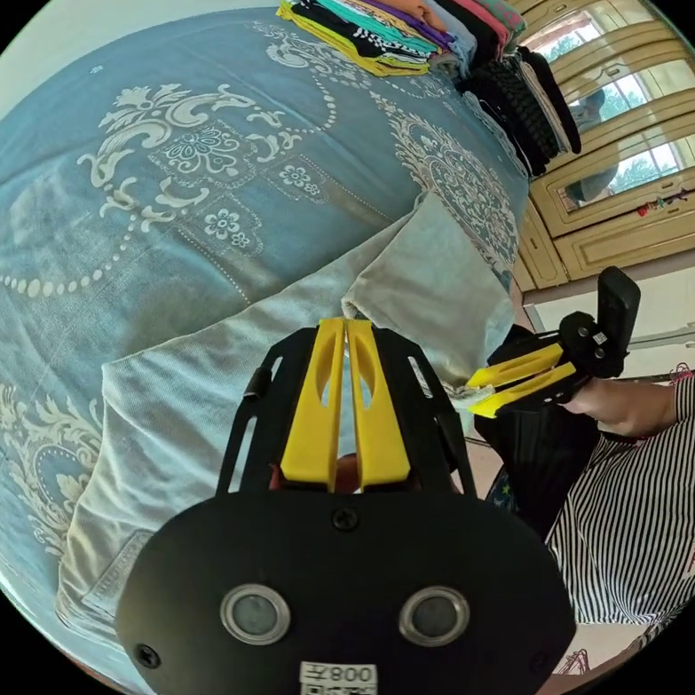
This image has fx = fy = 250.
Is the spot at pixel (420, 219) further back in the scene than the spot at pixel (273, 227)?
Yes.
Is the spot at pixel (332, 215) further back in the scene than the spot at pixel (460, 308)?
No.
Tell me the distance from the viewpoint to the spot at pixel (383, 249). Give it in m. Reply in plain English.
It's 0.311 metres away.
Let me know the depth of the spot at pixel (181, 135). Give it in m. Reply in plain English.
I'd estimate 0.217 metres.
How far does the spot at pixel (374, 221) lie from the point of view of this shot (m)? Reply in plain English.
That's 0.345 metres.
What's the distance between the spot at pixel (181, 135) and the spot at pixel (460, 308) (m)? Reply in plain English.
I get 0.488 metres.
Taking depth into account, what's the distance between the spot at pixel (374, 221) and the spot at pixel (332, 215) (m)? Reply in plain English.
~0.069 metres
